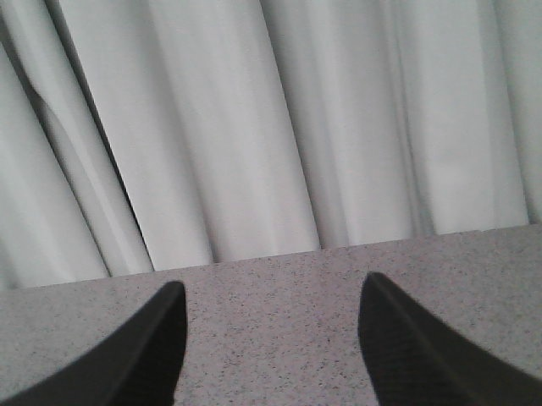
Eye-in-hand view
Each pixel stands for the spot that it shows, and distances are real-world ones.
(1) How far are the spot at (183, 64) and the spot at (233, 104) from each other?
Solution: about 0.086 m
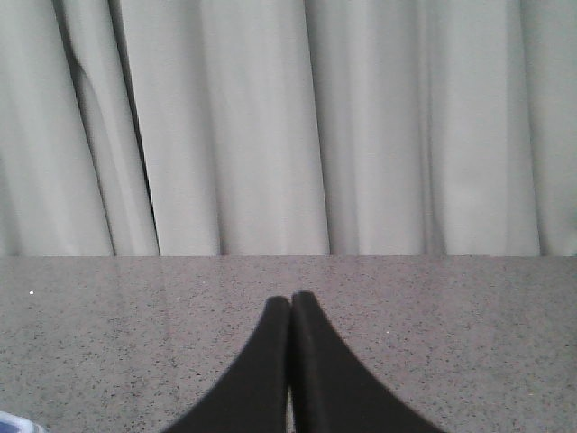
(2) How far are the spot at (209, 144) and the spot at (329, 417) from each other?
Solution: about 0.614 m
